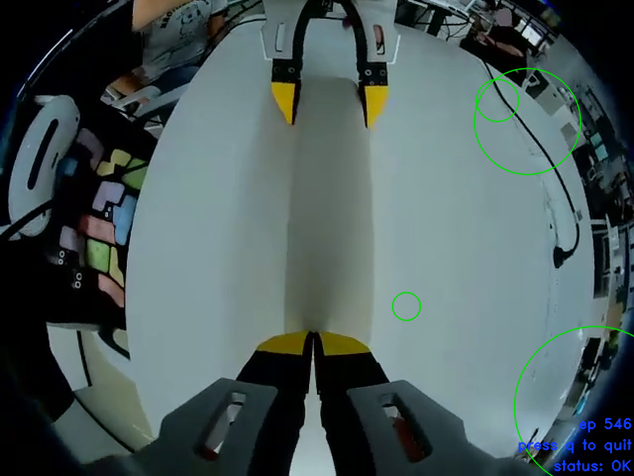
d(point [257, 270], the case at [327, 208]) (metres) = 0.070
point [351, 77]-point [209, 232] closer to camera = point [209, 232]
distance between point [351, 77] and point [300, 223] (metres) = 0.201
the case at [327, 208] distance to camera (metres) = 0.141
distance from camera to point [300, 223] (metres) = 0.145
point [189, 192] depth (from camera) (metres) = 0.166
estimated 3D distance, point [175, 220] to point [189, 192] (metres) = 0.029
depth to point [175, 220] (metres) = 0.161
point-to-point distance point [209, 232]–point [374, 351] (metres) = 0.166
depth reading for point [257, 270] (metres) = 0.155
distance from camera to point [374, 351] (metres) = 0.144
